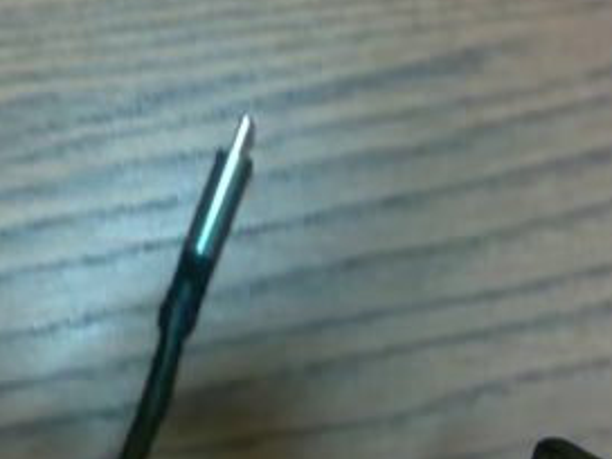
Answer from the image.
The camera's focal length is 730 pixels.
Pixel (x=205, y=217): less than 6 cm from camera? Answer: No.
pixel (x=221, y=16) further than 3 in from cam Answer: Yes.
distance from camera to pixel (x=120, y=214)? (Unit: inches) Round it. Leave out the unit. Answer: 6
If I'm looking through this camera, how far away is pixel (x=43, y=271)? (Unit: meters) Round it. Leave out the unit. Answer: 0.14
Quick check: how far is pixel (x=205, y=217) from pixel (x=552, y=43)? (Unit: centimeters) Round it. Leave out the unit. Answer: 8
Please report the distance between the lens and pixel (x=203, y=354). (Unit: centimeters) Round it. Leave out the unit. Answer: 14
